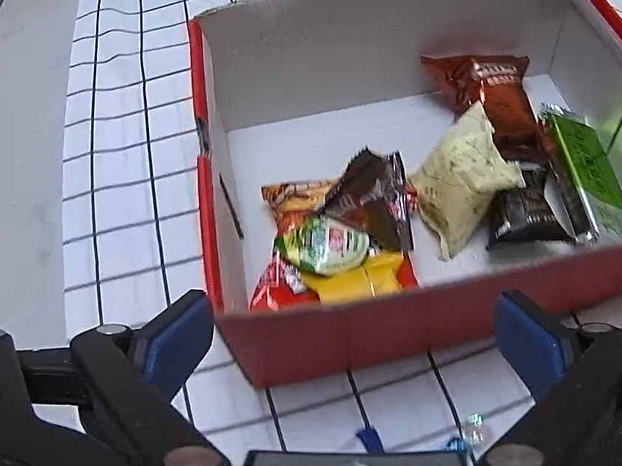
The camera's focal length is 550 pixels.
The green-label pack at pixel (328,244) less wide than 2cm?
Nope.
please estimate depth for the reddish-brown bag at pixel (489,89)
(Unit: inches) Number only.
14.2
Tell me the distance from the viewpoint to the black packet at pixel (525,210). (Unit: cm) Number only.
32.5
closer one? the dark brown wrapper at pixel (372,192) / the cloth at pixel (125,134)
dark brown wrapper
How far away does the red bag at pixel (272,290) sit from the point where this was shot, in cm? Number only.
29.8
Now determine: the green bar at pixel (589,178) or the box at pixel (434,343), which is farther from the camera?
green bar
